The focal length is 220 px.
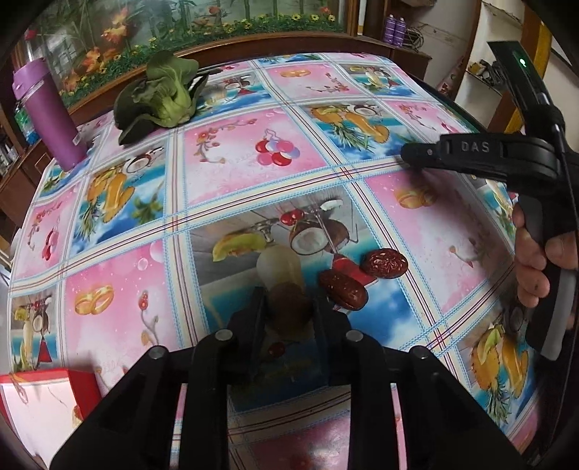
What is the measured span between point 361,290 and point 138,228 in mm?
175

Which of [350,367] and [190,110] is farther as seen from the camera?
[190,110]

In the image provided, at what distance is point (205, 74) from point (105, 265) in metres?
0.269

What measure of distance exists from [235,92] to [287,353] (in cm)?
34.1

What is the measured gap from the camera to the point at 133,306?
0.123 metres

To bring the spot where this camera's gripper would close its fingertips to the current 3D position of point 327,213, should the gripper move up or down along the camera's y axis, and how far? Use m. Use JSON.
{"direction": "up", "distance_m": 0.053}

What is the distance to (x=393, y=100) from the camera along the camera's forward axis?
0.279m

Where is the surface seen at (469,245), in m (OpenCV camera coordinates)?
(0.159, 0.006, 0.147)

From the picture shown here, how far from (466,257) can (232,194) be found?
0.202 m

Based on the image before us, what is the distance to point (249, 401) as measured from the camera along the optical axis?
0.098 metres

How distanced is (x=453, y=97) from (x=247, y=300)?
4.800 ft

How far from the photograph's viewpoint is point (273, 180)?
17.8 centimetres

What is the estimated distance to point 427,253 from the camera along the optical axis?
0.472ft

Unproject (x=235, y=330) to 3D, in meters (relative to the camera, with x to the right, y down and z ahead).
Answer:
(-0.021, 0.038, 0.084)

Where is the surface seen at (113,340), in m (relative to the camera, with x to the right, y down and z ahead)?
(-0.123, 0.073, 0.109)

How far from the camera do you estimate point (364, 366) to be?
0.201 feet

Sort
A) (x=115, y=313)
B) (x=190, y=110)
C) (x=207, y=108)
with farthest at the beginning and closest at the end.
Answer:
(x=207, y=108) > (x=190, y=110) > (x=115, y=313)

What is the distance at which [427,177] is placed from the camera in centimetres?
18.5

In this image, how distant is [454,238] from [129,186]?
0.311m

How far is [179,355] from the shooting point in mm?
70

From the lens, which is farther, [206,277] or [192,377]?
[206,277]

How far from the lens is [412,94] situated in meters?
0.306

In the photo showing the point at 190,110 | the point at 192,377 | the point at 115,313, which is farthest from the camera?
the point at 190,110

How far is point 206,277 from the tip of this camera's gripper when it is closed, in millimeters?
53

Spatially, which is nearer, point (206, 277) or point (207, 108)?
point (206, 277)

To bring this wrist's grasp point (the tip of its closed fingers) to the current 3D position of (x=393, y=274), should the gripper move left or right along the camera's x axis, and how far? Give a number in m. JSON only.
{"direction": "right", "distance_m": 0.066}

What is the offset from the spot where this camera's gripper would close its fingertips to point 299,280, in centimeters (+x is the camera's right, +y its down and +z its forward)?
(0.8, -0.9, 0.5)
